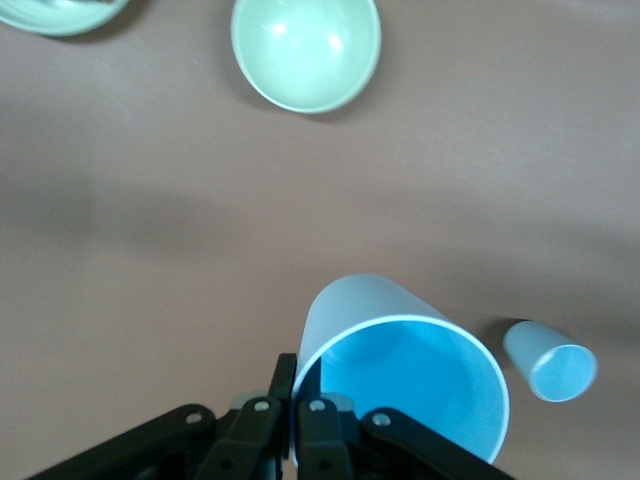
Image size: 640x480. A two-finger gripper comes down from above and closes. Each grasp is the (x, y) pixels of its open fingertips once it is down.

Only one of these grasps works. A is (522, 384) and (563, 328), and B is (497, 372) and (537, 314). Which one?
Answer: A

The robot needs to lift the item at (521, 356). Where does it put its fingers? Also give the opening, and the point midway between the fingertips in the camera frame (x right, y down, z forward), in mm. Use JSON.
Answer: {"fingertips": [[518, 381], [571, 331]], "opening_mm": 90, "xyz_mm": [278, 141, 484]}

